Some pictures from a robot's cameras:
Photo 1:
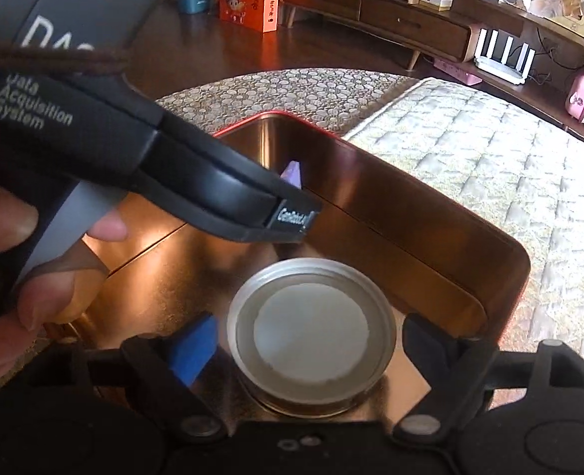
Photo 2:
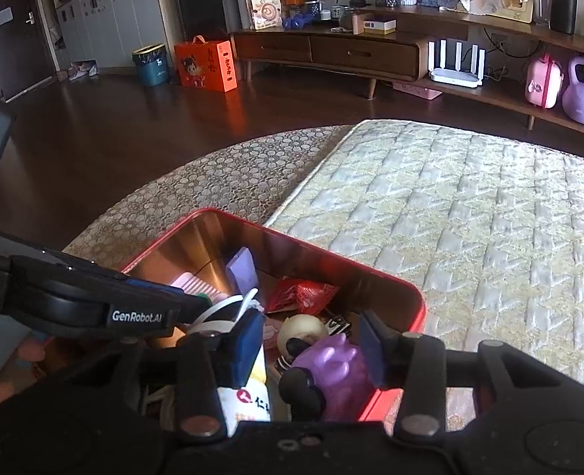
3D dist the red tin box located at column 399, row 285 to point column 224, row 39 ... 223 cm
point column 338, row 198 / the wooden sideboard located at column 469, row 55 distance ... 150 cm
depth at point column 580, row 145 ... 117 cm
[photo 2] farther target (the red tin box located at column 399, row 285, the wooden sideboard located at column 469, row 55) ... the wooden sideboard
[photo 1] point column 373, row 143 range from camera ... 32 cm
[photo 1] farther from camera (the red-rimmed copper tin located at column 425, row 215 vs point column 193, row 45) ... point column 193, row 45
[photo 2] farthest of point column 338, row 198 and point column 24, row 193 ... point column 24, row 193
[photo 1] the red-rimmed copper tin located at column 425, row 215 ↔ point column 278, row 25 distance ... 221 cm
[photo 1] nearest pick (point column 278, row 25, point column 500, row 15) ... point column 500, row 15
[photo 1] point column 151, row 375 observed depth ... 7 cm
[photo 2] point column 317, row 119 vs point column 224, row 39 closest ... point column 317, row 119
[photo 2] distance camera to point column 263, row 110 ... 180 cm
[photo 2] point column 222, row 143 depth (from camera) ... 161 cm
